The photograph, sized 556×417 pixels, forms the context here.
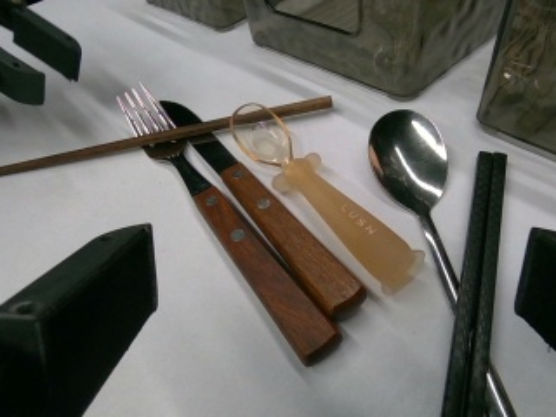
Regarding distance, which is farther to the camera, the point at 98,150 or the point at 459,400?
the point at 98,150

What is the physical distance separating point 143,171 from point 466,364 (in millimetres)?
184

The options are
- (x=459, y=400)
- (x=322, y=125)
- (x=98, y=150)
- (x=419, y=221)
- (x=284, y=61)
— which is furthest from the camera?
(x=284, y=61)

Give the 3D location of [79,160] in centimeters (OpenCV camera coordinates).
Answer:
(-12.3, -3.0, 23.9)

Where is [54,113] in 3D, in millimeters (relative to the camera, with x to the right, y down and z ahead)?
(-164, -70, 285)

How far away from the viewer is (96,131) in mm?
257

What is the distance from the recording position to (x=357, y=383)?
123 mm

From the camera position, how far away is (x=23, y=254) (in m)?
0.193

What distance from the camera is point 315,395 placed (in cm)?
12.3

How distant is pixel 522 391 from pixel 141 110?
0.259 metres

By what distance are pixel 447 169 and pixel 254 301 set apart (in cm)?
10.8

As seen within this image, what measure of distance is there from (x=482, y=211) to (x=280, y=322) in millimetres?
95

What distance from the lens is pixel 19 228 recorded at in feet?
0.678

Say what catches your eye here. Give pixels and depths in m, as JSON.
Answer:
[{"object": "black chopsticks", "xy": [476, 287], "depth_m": 0.133}, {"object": "steel spoon", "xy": [410, 160], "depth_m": 0.171}]

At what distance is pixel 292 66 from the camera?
0.863 ft

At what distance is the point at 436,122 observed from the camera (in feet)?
0.650

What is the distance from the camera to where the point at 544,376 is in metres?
0.113

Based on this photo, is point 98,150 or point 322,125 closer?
point 322,125
